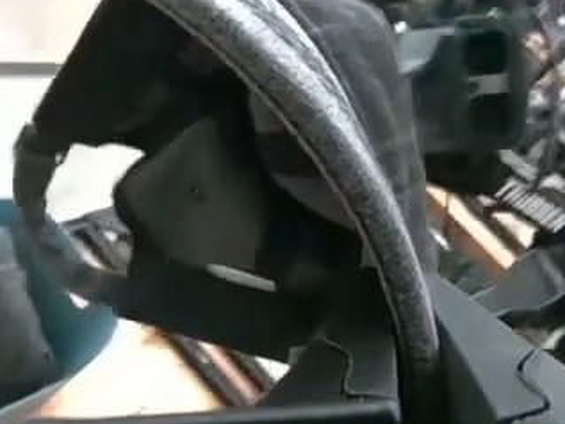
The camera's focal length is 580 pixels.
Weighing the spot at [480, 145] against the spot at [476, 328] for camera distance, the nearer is the spot at [476, 328].
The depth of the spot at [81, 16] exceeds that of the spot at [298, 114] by 118 inches.
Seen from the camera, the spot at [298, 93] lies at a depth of 3 inches.
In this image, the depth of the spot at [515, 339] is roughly 3 inches.
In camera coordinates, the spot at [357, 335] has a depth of 3 inches.
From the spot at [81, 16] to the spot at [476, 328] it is 131 inches.
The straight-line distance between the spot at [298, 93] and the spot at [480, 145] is 9 inches.
